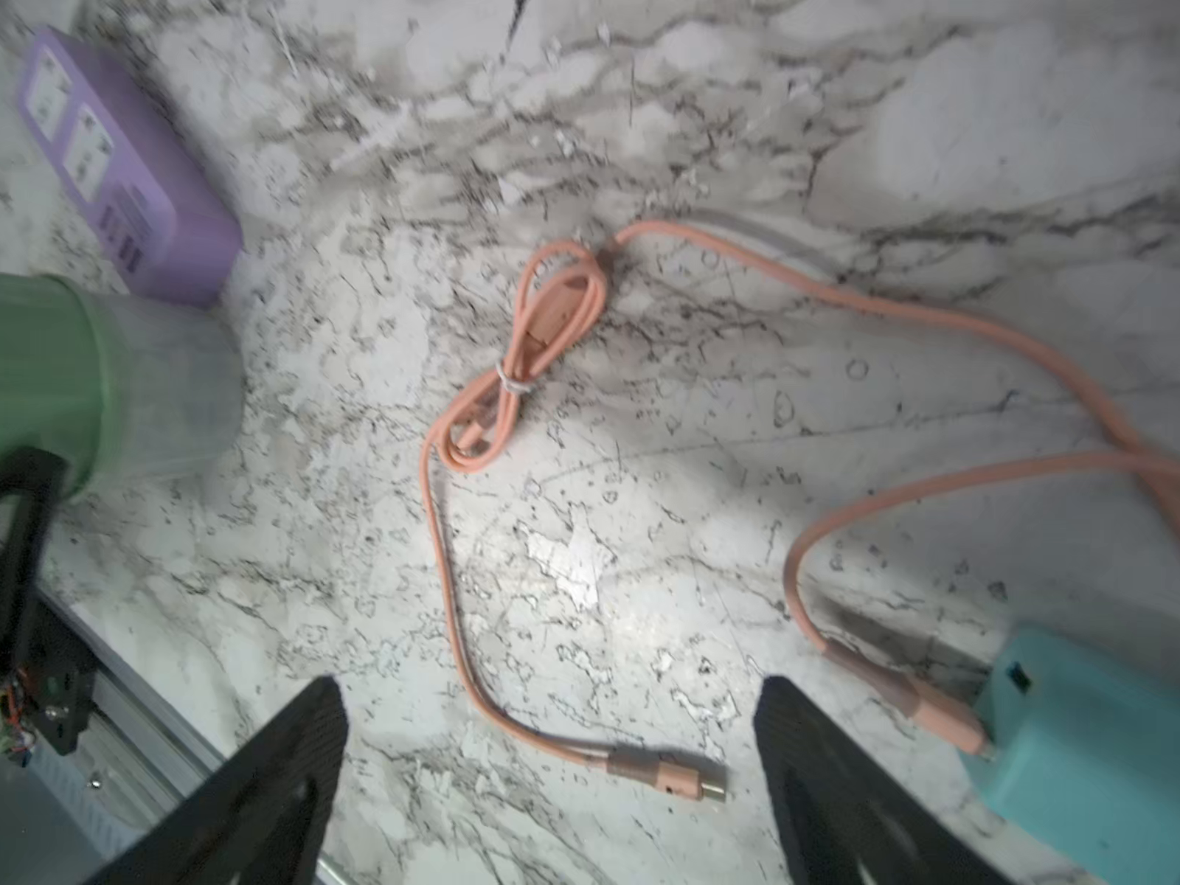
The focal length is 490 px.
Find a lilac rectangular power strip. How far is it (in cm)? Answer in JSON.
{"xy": [169, 234], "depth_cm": 22.6}
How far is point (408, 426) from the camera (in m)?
0.21
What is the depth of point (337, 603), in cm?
23.4
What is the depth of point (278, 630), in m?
0.25
